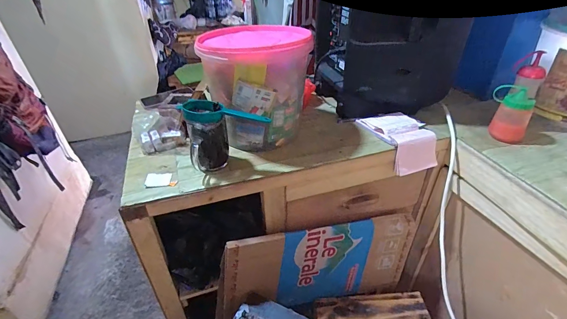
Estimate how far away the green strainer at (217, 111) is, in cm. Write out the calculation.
Edge pixels: (180, 111), (269, 118)
True size ≈ 18.9 cm
Size in the image = √((269 - 180)² + (118 - 111)²) = 89 px
Focal length ≈ 310 px
Distance = focal length · true size / size in the image = 310 · 18.9 / 89 = 65.8 cm
